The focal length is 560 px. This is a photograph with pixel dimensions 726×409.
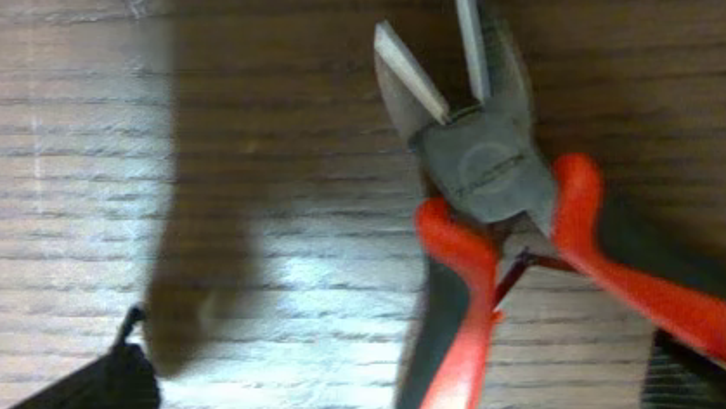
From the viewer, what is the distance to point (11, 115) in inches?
3.32

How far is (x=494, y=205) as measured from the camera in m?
0.075

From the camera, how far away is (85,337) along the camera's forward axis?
102 millimetres

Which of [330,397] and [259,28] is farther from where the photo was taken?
[330,397]

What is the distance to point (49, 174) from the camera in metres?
0.088

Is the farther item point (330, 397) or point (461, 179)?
point (330, 397)

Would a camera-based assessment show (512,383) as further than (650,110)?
Yes

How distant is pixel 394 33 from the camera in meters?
0.072

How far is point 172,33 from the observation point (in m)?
0.077

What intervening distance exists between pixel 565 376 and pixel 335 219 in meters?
0.049

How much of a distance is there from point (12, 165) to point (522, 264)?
0.261 feet

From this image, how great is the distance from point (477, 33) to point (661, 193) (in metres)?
0.037

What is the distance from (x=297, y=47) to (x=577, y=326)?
2.45 inches

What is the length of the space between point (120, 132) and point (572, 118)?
2.56 inches

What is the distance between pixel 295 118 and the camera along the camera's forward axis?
8.0 cm

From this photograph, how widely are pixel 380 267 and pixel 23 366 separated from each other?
0.227 feet

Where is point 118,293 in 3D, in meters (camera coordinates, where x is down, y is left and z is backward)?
(0.015, 0.041, -0.097)

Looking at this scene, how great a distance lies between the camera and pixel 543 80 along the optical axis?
2.92 inches

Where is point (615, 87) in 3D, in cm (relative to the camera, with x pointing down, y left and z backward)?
(-1.6, -3.4, -7.3)

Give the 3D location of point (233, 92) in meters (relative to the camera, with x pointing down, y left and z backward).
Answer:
(-0.016, 0.018, -0.079)

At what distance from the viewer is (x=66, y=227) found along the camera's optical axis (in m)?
0.092
